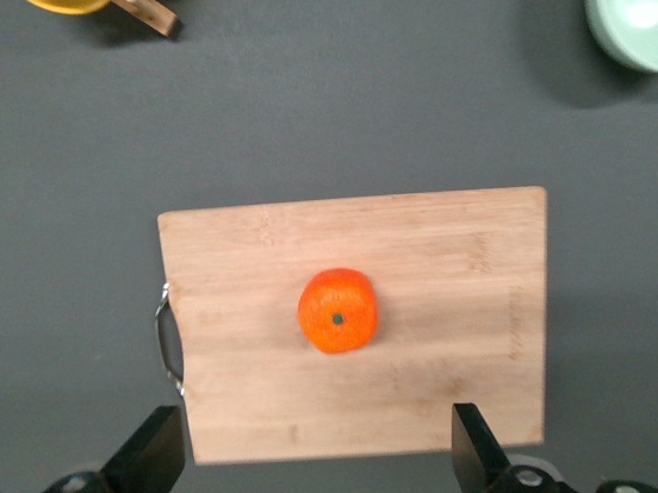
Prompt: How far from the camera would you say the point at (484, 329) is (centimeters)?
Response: From the viewpoint of this photo, the point at (484, 329) is 40.4 cm away.

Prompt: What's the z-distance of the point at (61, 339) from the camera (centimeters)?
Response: The camera is separated from the point at (61, 339) by 43.6 cm.

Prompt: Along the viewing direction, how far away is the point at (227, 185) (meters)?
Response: Seen from the camera, the point at (227, 185) lies at a depth of 0.407 m.

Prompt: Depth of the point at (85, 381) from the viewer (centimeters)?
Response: In this image, the depth of the point at (85, 381) is roughly 44.1 cm.

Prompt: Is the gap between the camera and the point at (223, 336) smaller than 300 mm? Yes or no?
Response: no

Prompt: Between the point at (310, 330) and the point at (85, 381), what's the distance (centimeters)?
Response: In the real scene, the point at (310, 330) and the point at (85, 381) are separated by 24.2 cm, point to point.

